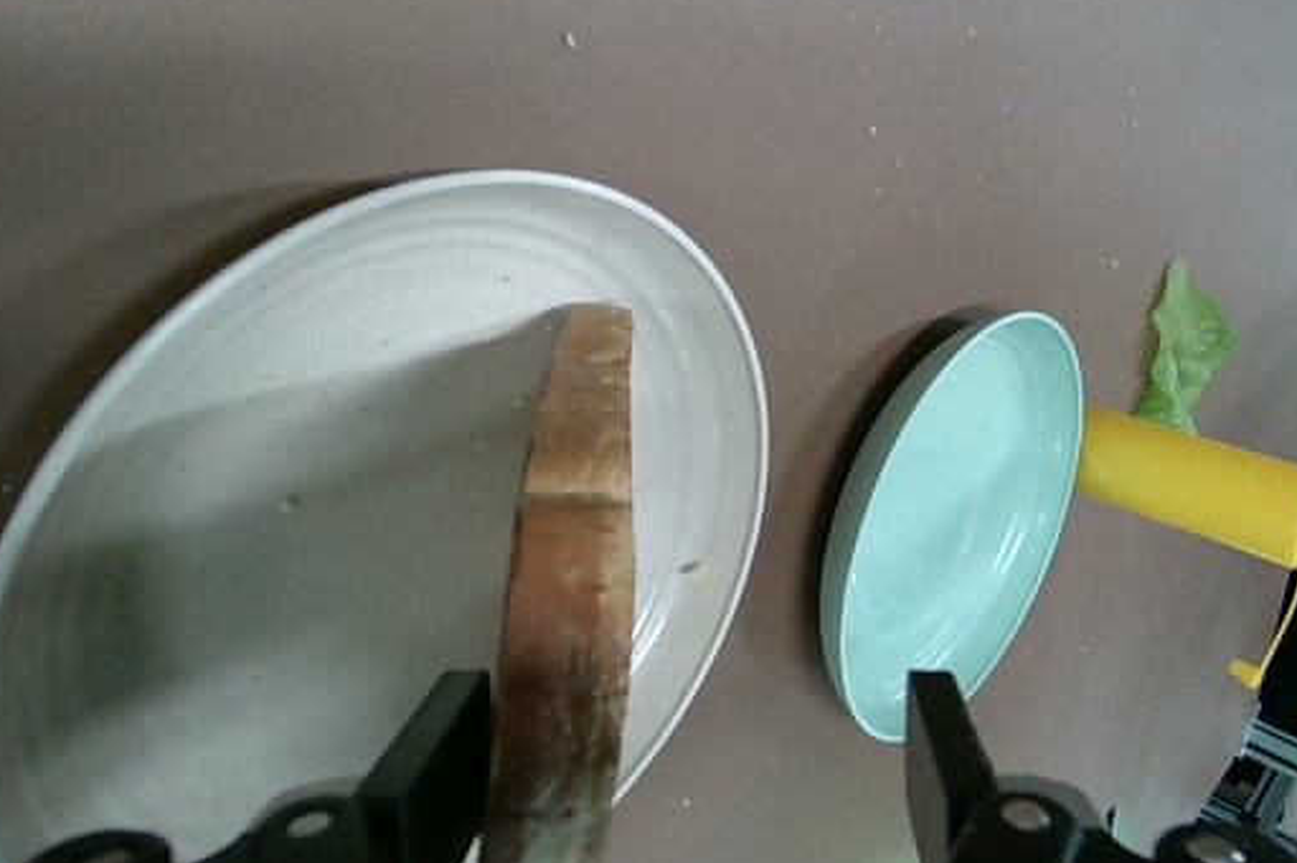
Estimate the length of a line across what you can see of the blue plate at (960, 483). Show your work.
True span ≈ 19.7 cm
Opposite edges: (876, 737), (1017, 313)
Apparent span = √((1017 − 876)² + (737 − 313)²) = 447 px
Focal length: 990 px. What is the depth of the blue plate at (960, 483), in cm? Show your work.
Depth = focal length × true span ÷ apparent span = 990 × 19.7 ÷ 447 = 43.6 cm
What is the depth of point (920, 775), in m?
0.141
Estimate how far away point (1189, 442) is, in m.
0.499
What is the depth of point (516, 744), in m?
0.131
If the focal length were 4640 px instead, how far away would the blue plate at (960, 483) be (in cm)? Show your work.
Depth = focal length × true span ÷ apparent span = 4640 × 19.7 ÷ 447 = 204.5 cm
